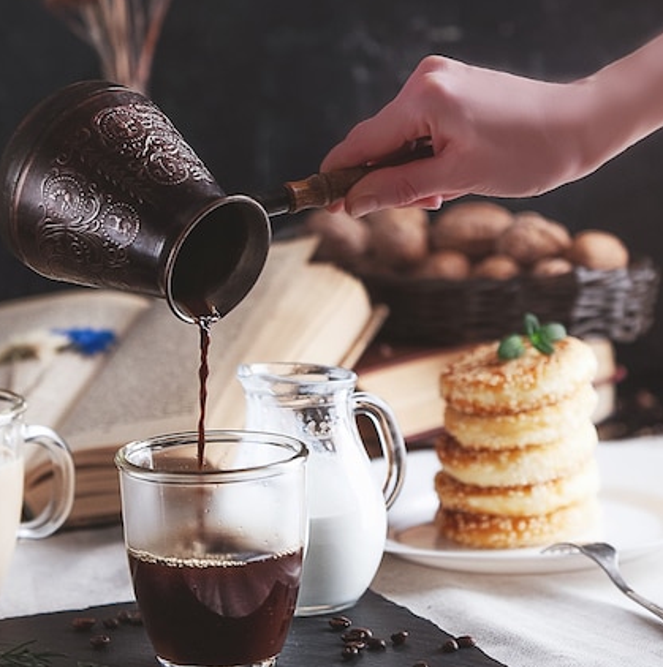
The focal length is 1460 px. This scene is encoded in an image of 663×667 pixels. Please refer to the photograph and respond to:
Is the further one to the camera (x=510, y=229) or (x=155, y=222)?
(x=510, y=229)

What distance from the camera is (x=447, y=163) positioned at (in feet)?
4.94

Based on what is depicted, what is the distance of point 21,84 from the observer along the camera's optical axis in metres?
3.27

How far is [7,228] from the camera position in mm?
1380

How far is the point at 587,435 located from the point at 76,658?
72cm

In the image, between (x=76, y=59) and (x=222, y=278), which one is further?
(x=76, y=59)

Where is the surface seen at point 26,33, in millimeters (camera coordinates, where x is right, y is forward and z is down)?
(-685, 3261, -672)

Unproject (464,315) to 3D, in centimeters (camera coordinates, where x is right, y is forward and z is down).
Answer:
(23, 247, -3)

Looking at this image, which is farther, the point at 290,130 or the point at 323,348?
the point at 290,130

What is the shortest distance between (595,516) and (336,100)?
1.70m

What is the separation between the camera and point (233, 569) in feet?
4.41

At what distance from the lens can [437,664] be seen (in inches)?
53.8

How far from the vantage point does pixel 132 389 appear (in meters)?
2.17

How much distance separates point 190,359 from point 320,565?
71 centimetres

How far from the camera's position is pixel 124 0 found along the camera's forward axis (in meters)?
2.98

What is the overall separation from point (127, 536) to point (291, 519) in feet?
0.53

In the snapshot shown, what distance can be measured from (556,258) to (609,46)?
873 millimetres

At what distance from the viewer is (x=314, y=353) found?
2151mm

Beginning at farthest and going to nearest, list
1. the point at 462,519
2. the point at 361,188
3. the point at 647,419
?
the point at 647,419 > the point at 462,519 > the point at 361,188

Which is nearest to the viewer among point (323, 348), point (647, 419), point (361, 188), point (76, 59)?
point (361, 188)

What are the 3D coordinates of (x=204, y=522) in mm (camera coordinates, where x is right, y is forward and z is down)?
(-118, 1364, 176)

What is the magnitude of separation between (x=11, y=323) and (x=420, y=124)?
4.51 feet

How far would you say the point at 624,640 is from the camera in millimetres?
1452
